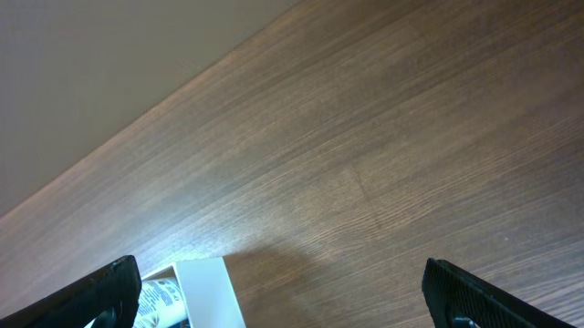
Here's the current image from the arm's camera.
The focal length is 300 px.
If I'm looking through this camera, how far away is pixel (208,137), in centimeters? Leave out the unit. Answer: 49.6
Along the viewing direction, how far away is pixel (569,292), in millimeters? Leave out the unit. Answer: 294
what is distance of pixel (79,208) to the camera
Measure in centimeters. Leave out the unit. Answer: 56.4
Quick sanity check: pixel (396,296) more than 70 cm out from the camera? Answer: Nope.
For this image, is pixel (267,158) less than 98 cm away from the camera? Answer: Yep.
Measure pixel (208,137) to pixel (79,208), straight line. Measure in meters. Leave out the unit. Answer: 0.305
